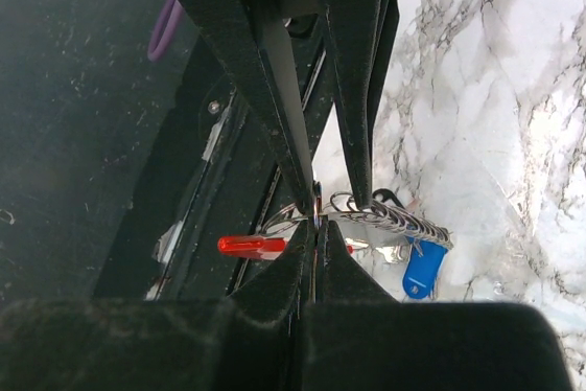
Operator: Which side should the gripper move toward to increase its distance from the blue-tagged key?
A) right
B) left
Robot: B
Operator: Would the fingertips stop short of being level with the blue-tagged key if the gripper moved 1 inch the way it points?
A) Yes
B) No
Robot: A
